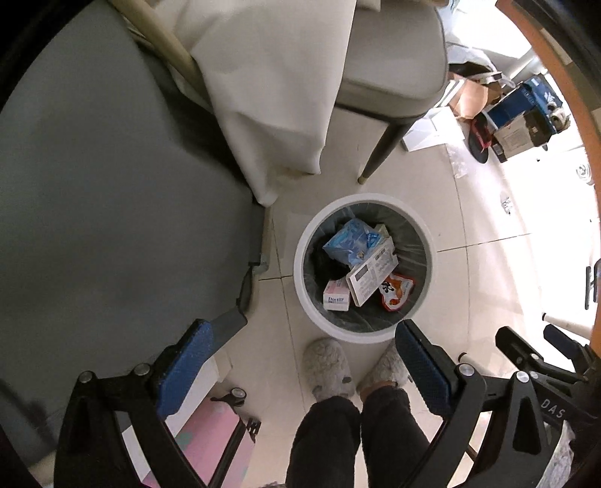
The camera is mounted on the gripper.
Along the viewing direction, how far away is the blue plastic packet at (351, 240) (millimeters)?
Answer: 421 mm
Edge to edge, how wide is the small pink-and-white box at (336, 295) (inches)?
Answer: 1.9 in
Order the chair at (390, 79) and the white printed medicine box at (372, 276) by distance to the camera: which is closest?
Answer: the chair
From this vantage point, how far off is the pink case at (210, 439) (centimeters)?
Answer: 38.9 cm
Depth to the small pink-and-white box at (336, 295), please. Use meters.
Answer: 0.393 m
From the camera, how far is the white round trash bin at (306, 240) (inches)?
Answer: 14.1 in
